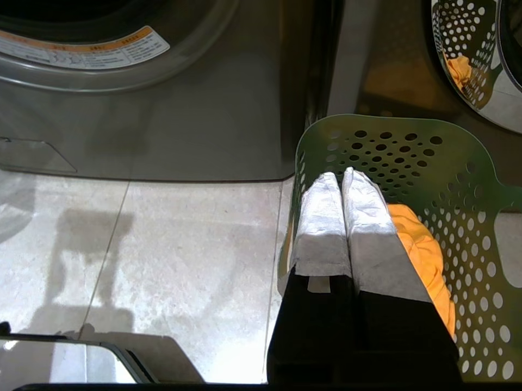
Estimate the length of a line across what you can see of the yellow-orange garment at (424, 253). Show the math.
True span ≈ 19.7 cm
Edges: (400, 204), (455, 313)
Span in the image = √((455 - 400)² + (313 - 204)²) = 122 px
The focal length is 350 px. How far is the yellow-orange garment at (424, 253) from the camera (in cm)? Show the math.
Depth = focal length × true span / span in the image = 350 × 19.7 / 122 = 56.5 cm
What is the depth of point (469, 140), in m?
0.514
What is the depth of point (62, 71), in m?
0.521
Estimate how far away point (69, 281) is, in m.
0.673
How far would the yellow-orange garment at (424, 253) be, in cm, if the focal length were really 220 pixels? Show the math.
Depth = focal length × true span / span in the image = 220 × 19.7 / 122 = 35.5 cm
